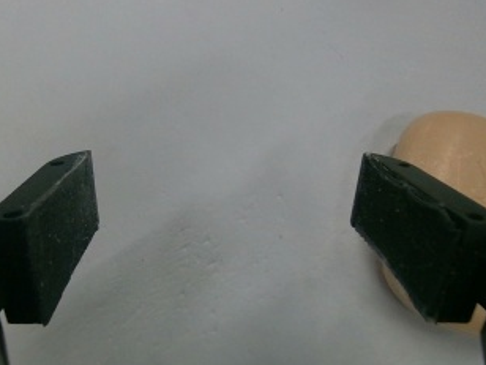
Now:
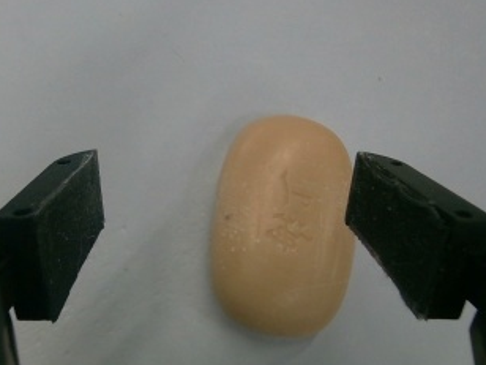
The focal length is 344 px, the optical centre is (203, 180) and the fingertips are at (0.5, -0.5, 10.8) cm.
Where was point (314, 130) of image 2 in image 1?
out of view
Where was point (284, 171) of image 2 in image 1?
[479, 158]
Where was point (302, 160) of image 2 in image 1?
out of view
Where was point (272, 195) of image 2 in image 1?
[468, 179]
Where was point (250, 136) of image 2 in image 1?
[422, 129]
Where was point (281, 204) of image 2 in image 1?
[480, 188]
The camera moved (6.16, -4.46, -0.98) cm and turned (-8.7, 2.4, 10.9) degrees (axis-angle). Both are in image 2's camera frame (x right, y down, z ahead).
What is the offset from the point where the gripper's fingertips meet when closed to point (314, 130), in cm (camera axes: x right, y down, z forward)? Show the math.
Match in image 1: out of view, so can't triangulate
Depth ≈ 14.8 cm
Right of the camera = (x - centre x) · depth / focal length = (314 - 203) · 14.8 / 344 = 4.8 cm
Down from the camera = (y - centre y) · depth / focal length = (130 - 180) · 14.8 / 344 = -2.2 cm
From the fingertips = (right, down, depth) - fingertips = (4.8, -2.2, 14.8) - (0.5, -0.5, 10.8) = (4.3, -1.7, 4.0) cm
Would closing now pinch that exact spot? no
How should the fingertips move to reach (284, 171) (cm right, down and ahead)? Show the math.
Match in image 1: (479, 158)
Lens distortion: small
Without the rotation = (479, 158) rotated by (8.7, -2.4, -10.9) degrees = (451, 55)
Shift in x = 451 - 284 = 167 px
Pixels from centre = 451 - 203 = 248 px
Depth = (focal length · move right - pixels from centre · move ahead) / shift = (344 · 6.16 - 248 · (-0.98)) / 167 = (2119.04 - (-243.04)) / 167 = 2362.08 / 167 = 14.1 cm
Right of the camera = (x - centre x) · depth / focal length = (284 - 203) · 14.1 / 344 = 3.3 cm
Down from the camera = (y - centre y) · depth / focal length = (171 - 180) · 14.1 / 344 = -0.4 cm
From the fingertips = (right, down, depth) - fingertips = (3.3, -0.4, 14.1) - (0.5, -0.5, 10.8) = (2.8, 0.1, 3.3) cm
Would closing now pinch that exact spot? no
